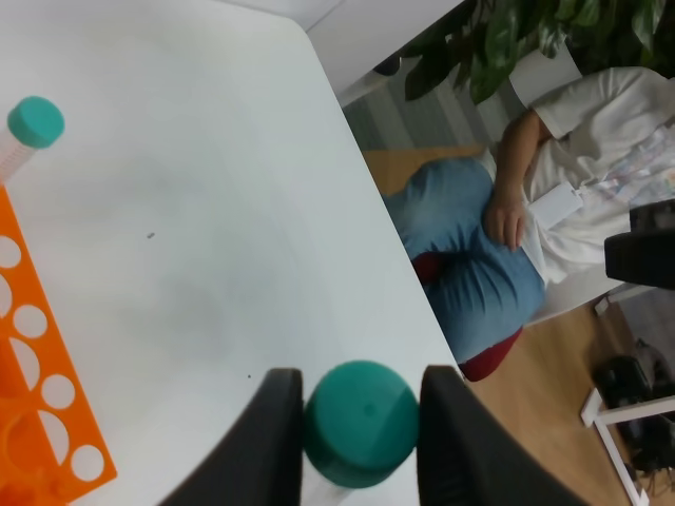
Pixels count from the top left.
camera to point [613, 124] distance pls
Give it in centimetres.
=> The camera is 112.5cm from point [613, 124].
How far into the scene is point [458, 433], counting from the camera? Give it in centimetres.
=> 8.8cm.
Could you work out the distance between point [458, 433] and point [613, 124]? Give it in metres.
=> My estimate is 1.161m.
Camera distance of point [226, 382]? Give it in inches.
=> Point [226, 382] sits about 16.1in away.
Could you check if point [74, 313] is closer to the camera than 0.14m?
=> No.
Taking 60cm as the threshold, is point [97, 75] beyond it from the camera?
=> No.
